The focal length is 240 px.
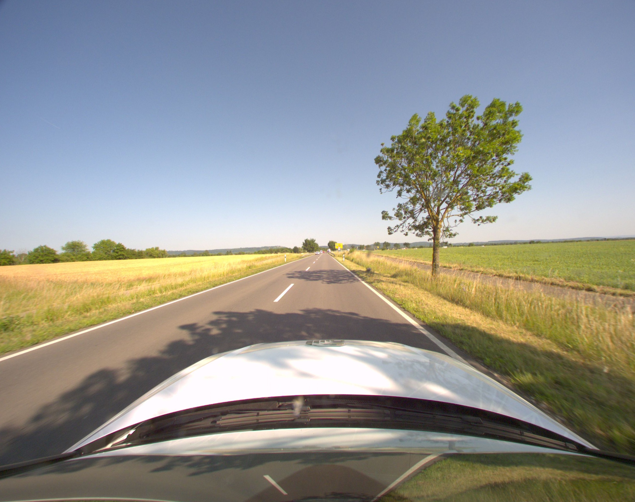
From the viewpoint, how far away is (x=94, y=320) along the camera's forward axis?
5.41 meters

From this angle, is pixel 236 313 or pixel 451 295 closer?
pixel 236 313

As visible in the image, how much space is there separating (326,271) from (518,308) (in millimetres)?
13317

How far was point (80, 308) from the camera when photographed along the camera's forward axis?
274 inches

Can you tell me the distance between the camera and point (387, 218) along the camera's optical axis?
10.6 metres

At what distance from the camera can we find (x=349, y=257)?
145 ft

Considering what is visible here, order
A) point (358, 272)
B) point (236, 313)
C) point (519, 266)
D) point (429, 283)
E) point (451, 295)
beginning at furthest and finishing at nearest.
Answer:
1. point (519, 266)
2. point (358, 272)
3. point (429, 283)
4. point (451, 295)
5. point (236, 313)

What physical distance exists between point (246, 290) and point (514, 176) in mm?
10482

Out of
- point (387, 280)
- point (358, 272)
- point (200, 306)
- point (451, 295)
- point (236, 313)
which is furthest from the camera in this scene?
point (358, 272)

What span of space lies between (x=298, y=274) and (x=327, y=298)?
27.6 feet

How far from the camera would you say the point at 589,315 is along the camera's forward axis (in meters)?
4.73

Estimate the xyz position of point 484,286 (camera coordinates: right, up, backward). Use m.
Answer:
(5.77, -1.28, -8.42)

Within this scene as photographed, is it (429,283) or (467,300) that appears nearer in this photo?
(467,300)

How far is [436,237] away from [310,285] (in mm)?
6216

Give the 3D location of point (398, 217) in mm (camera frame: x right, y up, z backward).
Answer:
(3328, 1365, -10362)

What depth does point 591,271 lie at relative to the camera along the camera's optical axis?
11.9 metres

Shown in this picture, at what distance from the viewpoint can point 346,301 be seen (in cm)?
716

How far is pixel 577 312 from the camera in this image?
4711 mm

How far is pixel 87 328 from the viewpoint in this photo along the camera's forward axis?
5108 millimetres

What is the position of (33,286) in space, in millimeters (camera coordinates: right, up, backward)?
(-17273, -2193, -14232)

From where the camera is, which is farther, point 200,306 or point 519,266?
point 519,266

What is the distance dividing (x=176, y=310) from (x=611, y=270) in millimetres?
20379

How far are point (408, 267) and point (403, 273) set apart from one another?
157 centimetres
